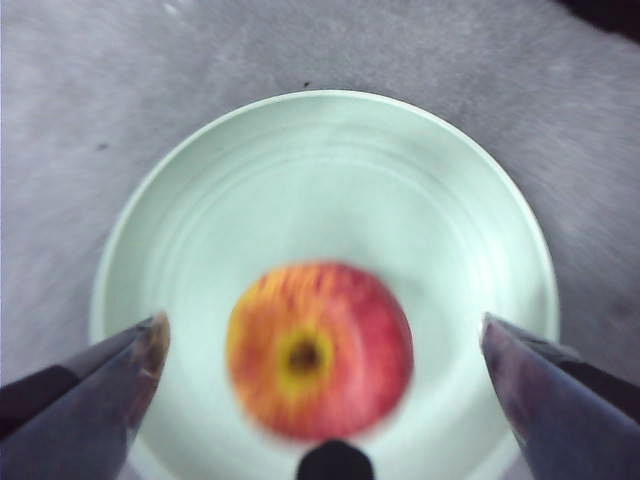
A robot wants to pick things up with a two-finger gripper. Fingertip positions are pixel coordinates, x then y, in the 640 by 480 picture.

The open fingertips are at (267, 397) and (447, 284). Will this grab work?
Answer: No

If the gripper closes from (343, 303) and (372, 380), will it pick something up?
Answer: No

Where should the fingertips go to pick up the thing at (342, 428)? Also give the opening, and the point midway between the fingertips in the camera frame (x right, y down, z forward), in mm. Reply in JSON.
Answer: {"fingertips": [[312, 475], [332, 244]], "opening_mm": 86, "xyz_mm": [-2, 44, 173]}

